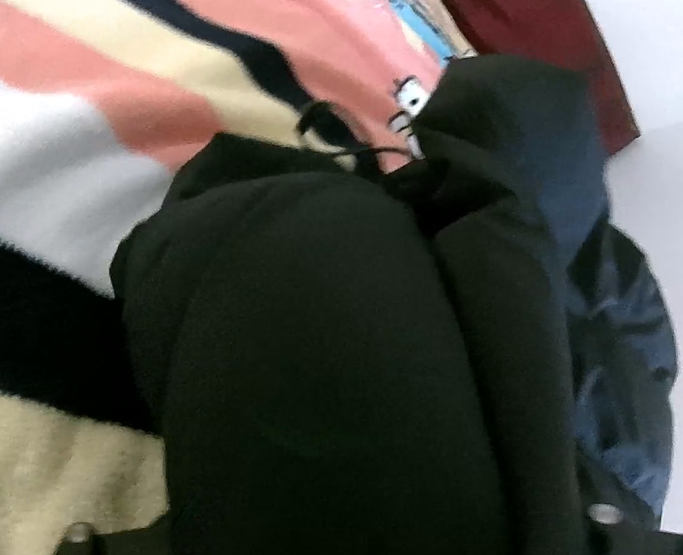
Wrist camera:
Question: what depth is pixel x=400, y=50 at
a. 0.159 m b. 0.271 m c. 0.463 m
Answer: c

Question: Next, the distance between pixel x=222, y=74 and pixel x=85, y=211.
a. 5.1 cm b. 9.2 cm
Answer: b

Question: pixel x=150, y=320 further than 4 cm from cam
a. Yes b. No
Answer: a

